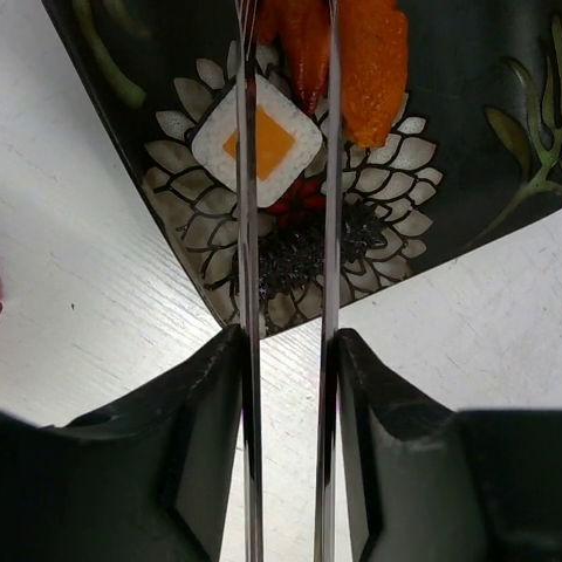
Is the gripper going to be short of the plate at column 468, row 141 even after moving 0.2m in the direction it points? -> no
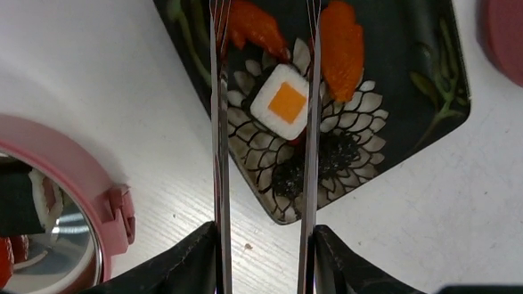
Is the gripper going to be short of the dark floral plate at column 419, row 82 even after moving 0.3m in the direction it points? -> no
